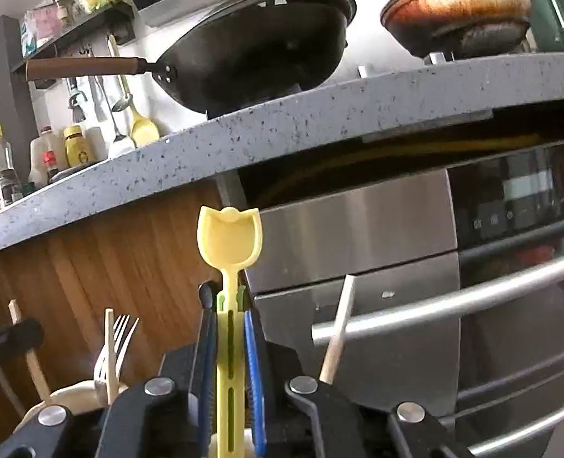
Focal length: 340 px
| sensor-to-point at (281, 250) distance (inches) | 11.9 |
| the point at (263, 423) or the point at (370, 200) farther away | point at (370, 200) |
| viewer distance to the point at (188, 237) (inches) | 12.0 |
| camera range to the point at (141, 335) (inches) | 13.2 |
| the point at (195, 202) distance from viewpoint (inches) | 11.7 |
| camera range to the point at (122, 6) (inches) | 27.9 |
